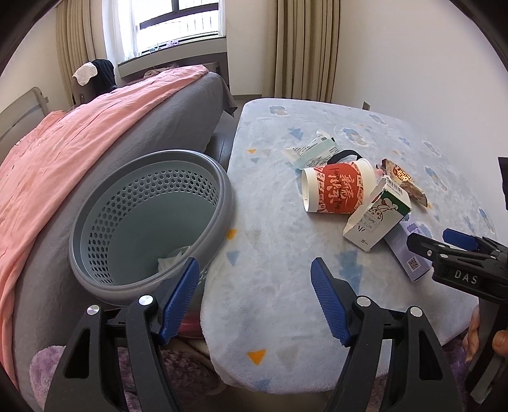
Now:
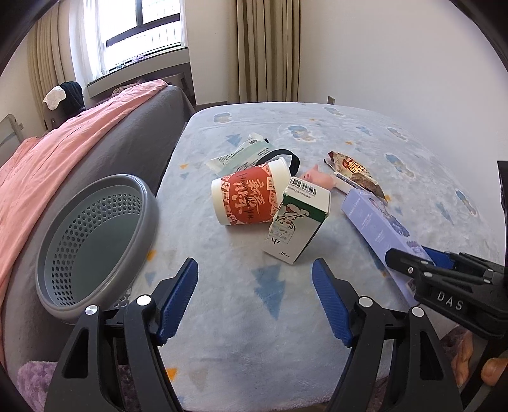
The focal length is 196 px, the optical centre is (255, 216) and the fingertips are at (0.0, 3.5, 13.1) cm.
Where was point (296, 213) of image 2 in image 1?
[388, 206]
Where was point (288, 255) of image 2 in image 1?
[367, 242]
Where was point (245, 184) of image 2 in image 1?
[339, 178]
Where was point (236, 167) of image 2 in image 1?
[311, 159]
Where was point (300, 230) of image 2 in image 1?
[386, 221]
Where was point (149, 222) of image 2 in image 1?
[229, 200]
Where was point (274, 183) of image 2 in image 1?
[362, 181]
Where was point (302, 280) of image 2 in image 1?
[373, 266]
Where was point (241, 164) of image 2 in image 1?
[316, 157]
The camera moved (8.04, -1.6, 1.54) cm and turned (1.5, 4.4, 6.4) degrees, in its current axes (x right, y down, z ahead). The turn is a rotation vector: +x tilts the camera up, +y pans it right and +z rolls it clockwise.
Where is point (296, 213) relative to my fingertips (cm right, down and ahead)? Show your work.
Same point in image 1: (388, 206)
Lens distortion: too large to triangulate
Depth ≈ 14.8 cm
Right of the camera = (x - centre x) · depth / focal length = (296 - 255) · 14.8 / 196 = 3.1 cm
Down from the camera = (y - centre y) · depth / focal length = (213 - 216) · 14.8 / 196 = -0.2 cm
Offset = (right, down, depth) - fingertips = (3.1, -0.2, 14.8) - (0.0, 3.5, 13.1) = (3.1, -3.7, 1.7) cm
Would the fingertips close on that exact spot? no
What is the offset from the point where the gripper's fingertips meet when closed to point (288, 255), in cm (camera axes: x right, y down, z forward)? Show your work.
Same point in image 1: (367, 242)
Lens distortion: too large to triangulate
Depth ≈ 18.4 cm
Right of the camera ≈ 3.2 cm
Down from the camera ≈ 3.8 cm
Offset = (right, down, depth) - fingertips = (3.2, 3.8, 18.4) - (0.0, 3.5, 13.1) = (3.2, 0.3, 5.3) cm
Would the fingertips close on that exact spot? no
